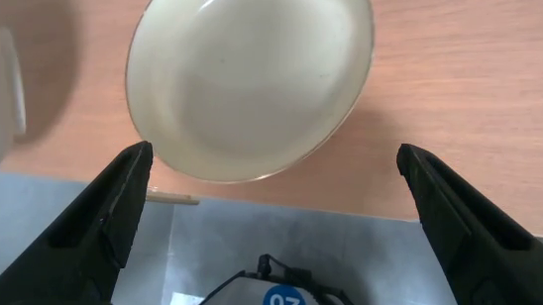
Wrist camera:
estimated 3D distance, the small bowl near (250,76) to the surface at (81,152) - 14.7 centimeters
camera depth of the surface at (353,184) - 18.0 centimeters
Distance (the surface at (43,3), the surface at (312,266)) - 85.8 centimeters
closer to camera (the small bowl near (250,76) vs the surface at (43,3)) - the small bowl near (250,76)
3D dist the surface at (337,25) to the surface at (353,184) - 9.0 centimeters
range to the surface at (337,25) - 18.5 centimeters
nearer to lens (the surface at (81,152) / the surface at (329,199)) - the surface at (329,199)
